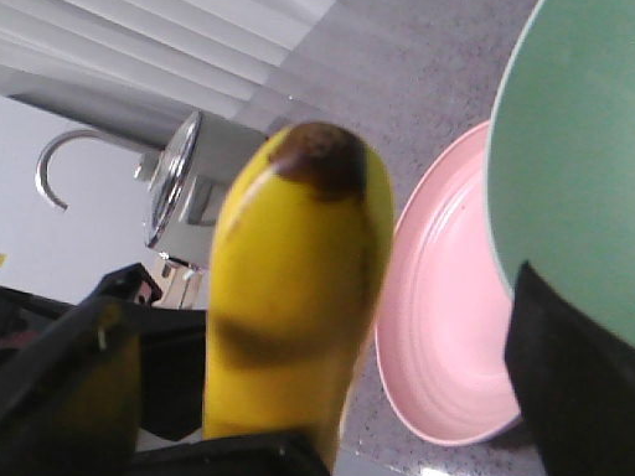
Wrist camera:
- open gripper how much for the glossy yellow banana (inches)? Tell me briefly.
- About 1.3 inches, judging by the image.
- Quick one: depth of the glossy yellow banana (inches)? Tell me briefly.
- Around 4.0 inches.
